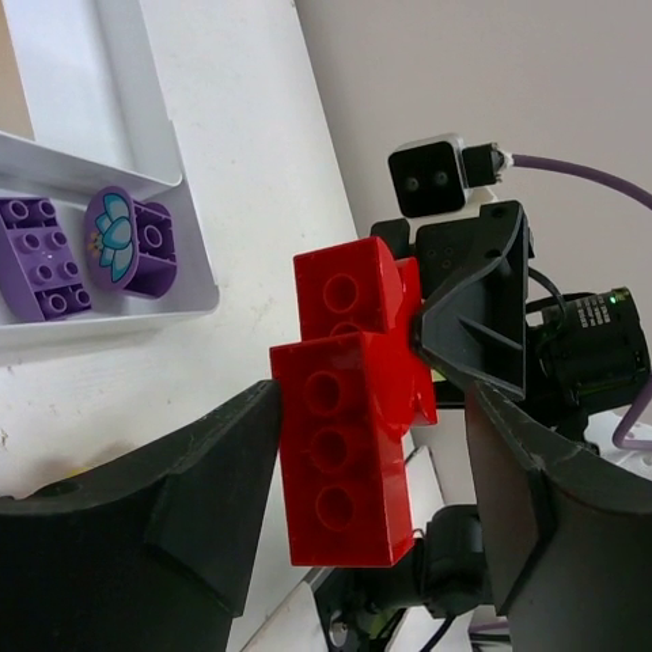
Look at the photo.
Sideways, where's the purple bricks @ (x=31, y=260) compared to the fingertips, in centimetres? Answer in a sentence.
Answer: The TCP must translate sideways to align with the purple bricks @ (x=31, y=260), by 17.5 centimetres to the left.
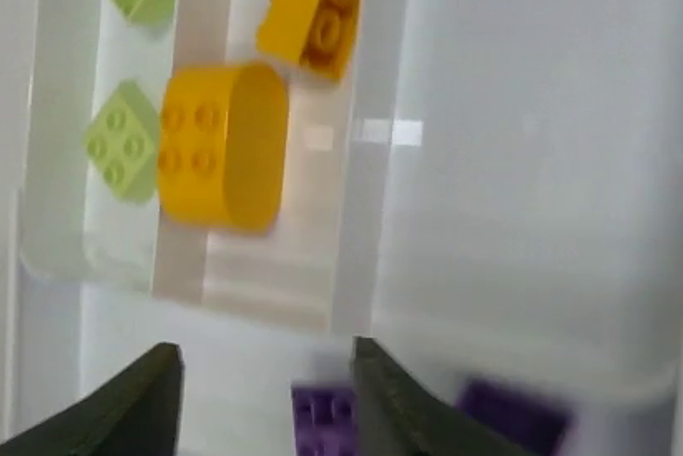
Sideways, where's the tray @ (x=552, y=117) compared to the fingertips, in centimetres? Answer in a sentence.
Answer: The TCP must translate sideways to align with the tray @ (x=552, y=117), by 8.9 centimetres to the right.
